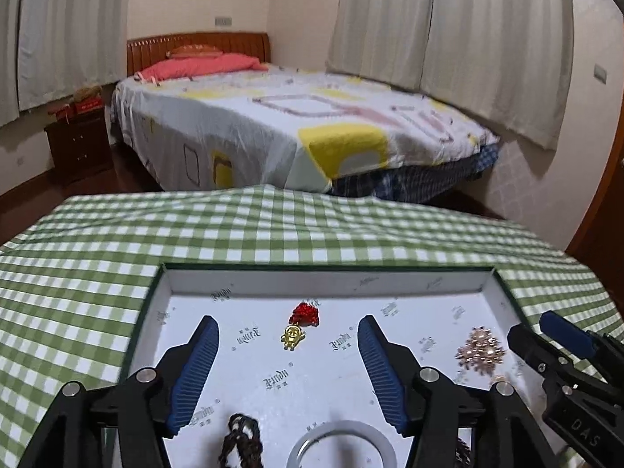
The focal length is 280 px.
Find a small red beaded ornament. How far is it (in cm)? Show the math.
Pixel: (305, 316)
Endpoints: (281, 341), (316, 307)
Size in the image = √((316 − 281)² + (341 − 307)²) = 49 px
Physical size ≈ 4.0 cm
Depth = focal length × physical size ÷ size in the image = 280 × 4.0 ÷ 49 = 22.9 cm
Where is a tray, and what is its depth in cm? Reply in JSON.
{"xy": [426, 310], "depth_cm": 23.7}
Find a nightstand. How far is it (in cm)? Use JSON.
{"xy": [79, 145], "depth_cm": 137.5}
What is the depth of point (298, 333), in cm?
20.9
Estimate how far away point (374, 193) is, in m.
0.55
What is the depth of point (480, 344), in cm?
19.3
